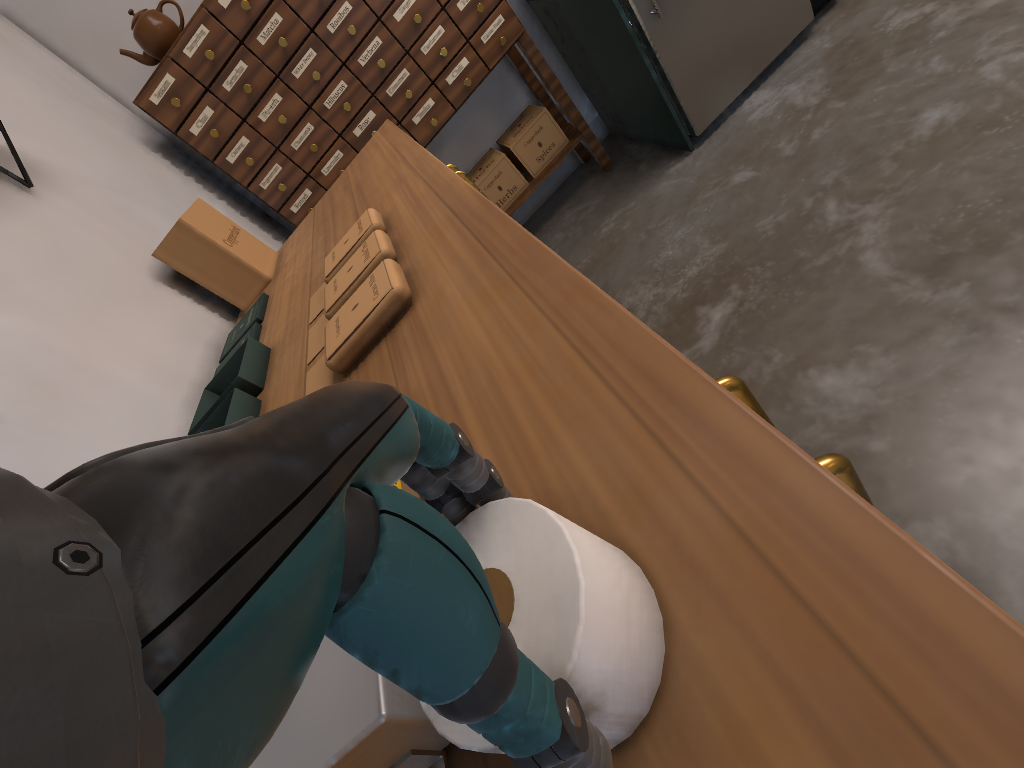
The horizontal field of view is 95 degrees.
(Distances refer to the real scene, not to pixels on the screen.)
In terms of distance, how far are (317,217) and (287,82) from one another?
0.779 metres

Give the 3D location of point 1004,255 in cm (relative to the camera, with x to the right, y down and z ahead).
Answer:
(101.3, -26.4, 96.5)

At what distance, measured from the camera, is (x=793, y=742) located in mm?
137

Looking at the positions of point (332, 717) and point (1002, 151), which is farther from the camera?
point (1002, 151)

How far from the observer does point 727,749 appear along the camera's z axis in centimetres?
14.6

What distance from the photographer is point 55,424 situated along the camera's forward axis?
0.668 m

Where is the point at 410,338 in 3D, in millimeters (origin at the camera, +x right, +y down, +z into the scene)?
(-99, -44, 456)

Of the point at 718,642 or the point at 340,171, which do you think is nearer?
the point at 718,642

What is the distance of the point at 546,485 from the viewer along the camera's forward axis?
0.249 metres

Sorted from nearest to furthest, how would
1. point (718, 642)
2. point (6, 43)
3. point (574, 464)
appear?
point (718, 642) → point (574, 464) → point (6, 43)

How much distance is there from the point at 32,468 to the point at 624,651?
794mm

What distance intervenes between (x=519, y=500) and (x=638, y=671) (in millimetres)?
69

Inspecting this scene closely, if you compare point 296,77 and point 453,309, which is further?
point 296,77

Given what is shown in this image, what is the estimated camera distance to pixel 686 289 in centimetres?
148.8

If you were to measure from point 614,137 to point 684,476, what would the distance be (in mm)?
2481

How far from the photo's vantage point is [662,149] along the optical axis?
197.6 cm

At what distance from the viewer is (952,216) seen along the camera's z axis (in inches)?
42.16

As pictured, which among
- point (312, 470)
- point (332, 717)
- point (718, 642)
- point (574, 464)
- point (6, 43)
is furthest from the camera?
point (6, 43)

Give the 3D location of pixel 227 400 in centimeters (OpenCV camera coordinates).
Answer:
(-40.4, 2.3, 66.7)

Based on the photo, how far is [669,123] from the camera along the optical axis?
1794mm

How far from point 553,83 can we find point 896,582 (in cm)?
217.2

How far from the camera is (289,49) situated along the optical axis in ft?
5.159

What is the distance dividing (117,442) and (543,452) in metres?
0.774
